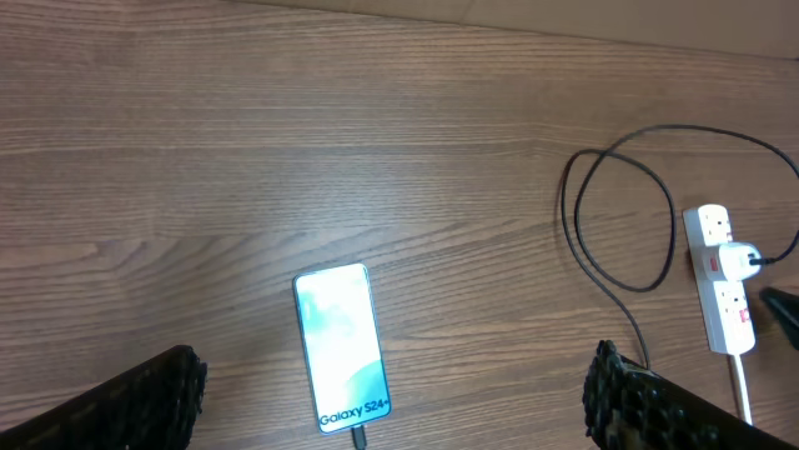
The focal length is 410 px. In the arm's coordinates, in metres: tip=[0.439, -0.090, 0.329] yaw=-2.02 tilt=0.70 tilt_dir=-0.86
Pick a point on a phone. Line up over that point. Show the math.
Phone: at (331, 291)
Going straight down, the gripper lands at: (294, 312)
Error right in the image ≈ 0.036 m
Error up in the image ≈ 0.021 m
Image right, in the arm's axes = (cos(yaw), sin(yaw)) = (cos(-2.02), sin(-2.02)) = (-0.434, -0.901)
Image up, in the arm's axes = (-sin(yaw), cos(yaw)) = (0.901, -0.434)
Move = error right × image right + error up × image up = 0.036 × (-0.434, -0.901) + 0.021 × (0.901, -0.434) = (0.003, -0.042) m
Goal = tip + move = (0.439, -0.090) + (0.003, -0.042) = (0.442, -0.132) m
Length of the move = √(0.003² + (-0.042)²) = 0.042 m
Lined up before moving (within 0.02 m)? 0.042 ≥ 0.02, so no
